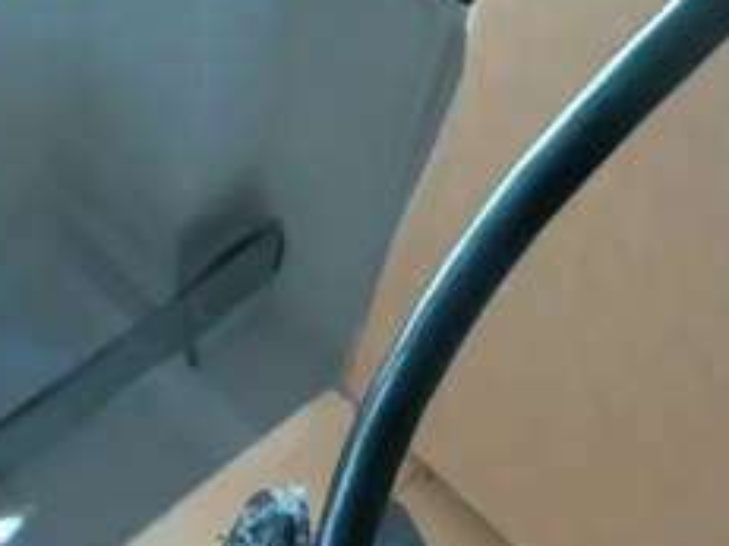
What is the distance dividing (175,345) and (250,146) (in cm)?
111.7

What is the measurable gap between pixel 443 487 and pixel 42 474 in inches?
153.54

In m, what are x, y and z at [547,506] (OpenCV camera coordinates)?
(0.171, 0.216, 0.988)

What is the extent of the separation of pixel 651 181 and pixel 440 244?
10.14 inches

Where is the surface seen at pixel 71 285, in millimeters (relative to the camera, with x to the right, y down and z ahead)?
(-1413, 53, 4939)

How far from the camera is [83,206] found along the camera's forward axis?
4.871 m

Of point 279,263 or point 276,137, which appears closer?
point 276,137

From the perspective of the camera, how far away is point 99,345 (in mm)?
4844

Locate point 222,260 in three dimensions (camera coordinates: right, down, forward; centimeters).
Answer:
(-69.2, -7.0, 500.4)

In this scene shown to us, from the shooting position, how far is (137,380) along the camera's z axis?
503.6 cm

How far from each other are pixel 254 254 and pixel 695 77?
457.3 cm

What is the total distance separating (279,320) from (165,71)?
1.798 metres

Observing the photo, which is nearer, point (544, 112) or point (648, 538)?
point (544, 112)

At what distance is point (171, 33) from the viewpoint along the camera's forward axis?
153.96 inches

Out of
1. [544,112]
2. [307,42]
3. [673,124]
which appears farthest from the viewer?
[307,42]

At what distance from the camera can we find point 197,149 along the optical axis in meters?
4.319

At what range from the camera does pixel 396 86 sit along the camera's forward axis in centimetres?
402.2

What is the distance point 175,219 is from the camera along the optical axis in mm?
4594

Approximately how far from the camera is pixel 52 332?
4794mm

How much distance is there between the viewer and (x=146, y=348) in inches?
195.68

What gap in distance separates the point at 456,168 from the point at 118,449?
4293mm

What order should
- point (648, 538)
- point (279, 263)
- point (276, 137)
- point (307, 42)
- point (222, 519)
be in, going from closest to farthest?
point (648, 538) < point (222, 519) < point (307, 42) < point (276, 137) < point (279, 263)

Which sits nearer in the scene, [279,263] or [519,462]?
[519,462]
